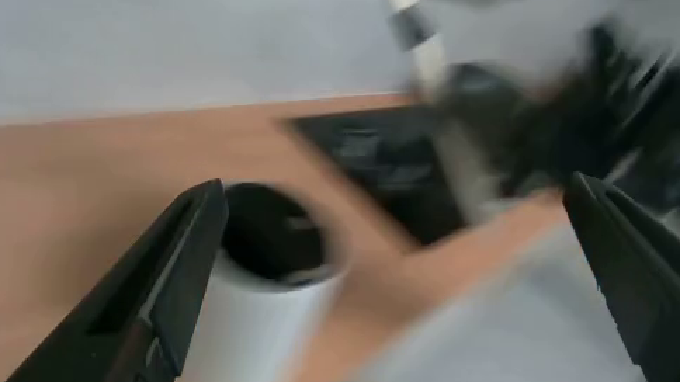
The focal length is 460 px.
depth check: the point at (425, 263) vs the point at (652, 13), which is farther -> The point at (652, 13), it's more distant.
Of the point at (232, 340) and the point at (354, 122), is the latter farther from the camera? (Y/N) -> Y
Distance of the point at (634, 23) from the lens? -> Roughly 1.62 m.
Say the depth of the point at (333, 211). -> It's about 0.81 m away.
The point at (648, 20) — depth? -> Roughly 1.59 m from the viewpoint.
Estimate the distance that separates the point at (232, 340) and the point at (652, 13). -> approx 1.86 m
